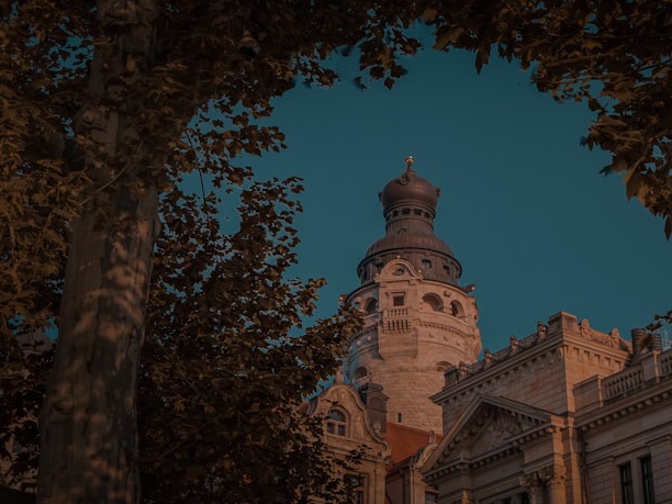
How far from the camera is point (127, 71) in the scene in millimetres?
11388

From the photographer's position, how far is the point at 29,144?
40.1 feet

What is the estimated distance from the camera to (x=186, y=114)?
11763 millimetres

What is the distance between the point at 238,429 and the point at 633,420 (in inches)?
1000

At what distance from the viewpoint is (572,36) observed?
8353mm

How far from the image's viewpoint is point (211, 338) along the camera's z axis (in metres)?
15.6

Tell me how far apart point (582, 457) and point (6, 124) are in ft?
104

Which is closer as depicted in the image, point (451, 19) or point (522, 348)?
point (451, 19)

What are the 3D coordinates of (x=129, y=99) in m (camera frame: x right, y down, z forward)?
(-2.35, -1.74, 11.17)

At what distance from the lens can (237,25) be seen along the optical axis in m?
11.6

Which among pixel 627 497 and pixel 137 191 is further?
pixel 627 497

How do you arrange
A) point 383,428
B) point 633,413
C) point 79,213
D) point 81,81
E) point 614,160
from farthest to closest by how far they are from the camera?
point 383,428, point 633,413, point 81,81, point 79,213, point 614,160

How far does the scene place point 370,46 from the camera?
12.0m

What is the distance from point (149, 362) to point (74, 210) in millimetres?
5390

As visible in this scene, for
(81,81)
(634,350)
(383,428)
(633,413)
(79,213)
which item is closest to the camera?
(79,213)

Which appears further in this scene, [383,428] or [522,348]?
[383,428]

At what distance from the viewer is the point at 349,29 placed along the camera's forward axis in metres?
13.0

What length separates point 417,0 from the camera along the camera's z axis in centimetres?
834

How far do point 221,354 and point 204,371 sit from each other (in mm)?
1942

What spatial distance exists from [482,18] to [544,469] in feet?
105

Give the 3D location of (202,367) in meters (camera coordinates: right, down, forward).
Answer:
(-1.94, 1.69, 14.32)

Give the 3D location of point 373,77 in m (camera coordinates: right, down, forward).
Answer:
(0.48, -2.19, 12.08)

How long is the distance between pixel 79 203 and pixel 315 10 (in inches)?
181
